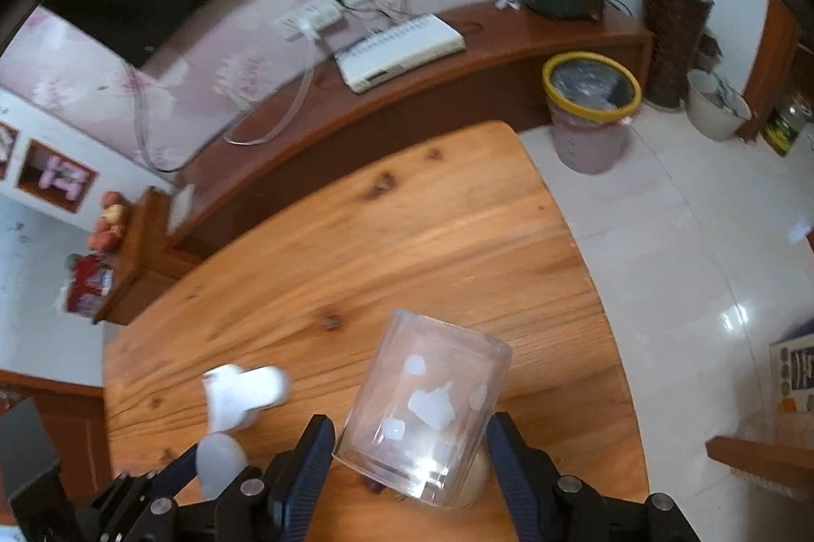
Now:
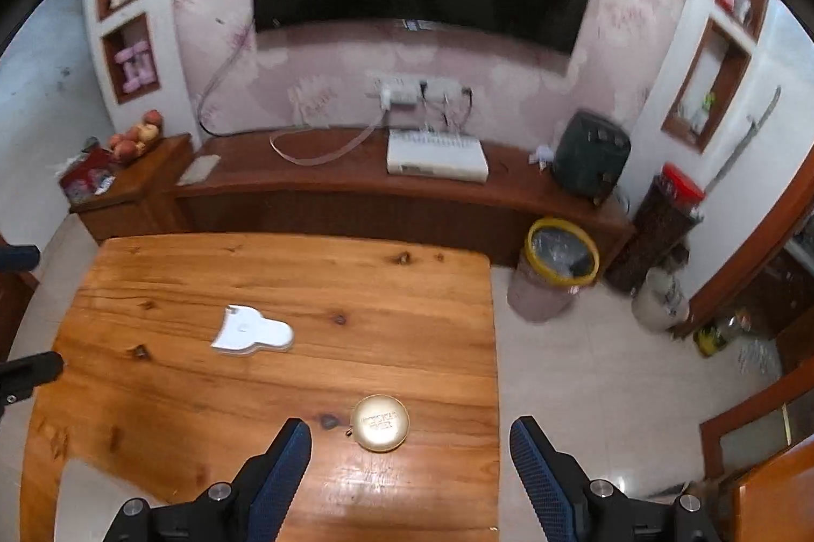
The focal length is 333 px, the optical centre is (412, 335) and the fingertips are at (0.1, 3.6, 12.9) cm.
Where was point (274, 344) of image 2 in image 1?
[267, 402]
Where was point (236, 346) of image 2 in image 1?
[228, 424]
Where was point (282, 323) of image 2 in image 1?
[264, 369]
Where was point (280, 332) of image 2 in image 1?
[265, 383]
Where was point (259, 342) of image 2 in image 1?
[250, 408]
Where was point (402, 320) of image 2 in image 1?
[414, 279]
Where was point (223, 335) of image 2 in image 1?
[213, 415]
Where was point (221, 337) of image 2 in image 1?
[213, 419]
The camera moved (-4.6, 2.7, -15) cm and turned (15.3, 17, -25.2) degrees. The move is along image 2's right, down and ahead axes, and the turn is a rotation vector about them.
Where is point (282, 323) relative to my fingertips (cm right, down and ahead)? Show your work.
In image 1: (264, 369)
Lens distortion: small
Without the rotation = (264, 369) rotated by (-15.3, -17, 25.2) degrees = (93, 367)
Shift in x = 93 − 282 = -189 px
Pixels from centre = 93 − 412 = -319 px
Depth = (focal length × move right − pixels from centre × move ahead) ÷ shift = (333 × (-4.6) − (-319) × (-15)) ÷ (-189) = (-1531.8 − 4785) ÷ (-189) = -6316.8 ÷ (-189) = 33.4 cm
Right of the camera ≈ -13.8 cm
Down from the camera ≈ -1.2 cm
From the fingertips = (right, down, depth) − fingertips = (-13.8, -1.2, 33.4) − (0.1, 3.6, 12.9) = (-13.9, -4.8, 20.5) cm
If I closed now, would that point be between the fingertips? no
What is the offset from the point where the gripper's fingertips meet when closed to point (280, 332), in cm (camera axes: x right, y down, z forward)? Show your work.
In image 1: (265, 383)
Lens distortion: small
Without the rotation = (265, 383) rotated by (-15.3, -17, 25.2) degrees = (82, 384)
Shift in x = 82 − 280 = -198 px
Pixels from centre = 82 − 412 = -330 px
Depth = (focal length × move right − pixels from centre × move ahead) ÷ shift = (333 × (-4.6) − (-330) × (-15)) ÷ (-198) = (-1531.8 − 4950) ÷ (-198) = -6481.8 ÷ (-198) = 32.7 cm
Right of the camera ≈ -13.8 cm
Down from the camera ≈ -0.3 cm
From the fingertips = (right, down, depth) − fingertips = (-13.8, -0.3, 32.7) − (0.1, 3.6, 12.9) = (-13.9, -3.9, 19.8) cm
If I closed now, would that point be between the fingertips? no
